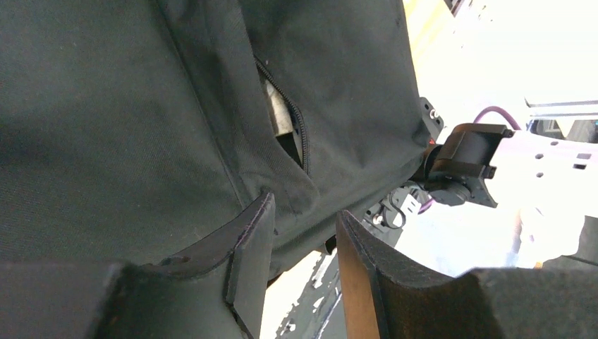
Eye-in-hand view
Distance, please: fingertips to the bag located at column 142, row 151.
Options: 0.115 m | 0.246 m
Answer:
0.115 m
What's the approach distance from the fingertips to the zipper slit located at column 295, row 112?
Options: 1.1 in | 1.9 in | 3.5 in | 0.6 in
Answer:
3.5 in
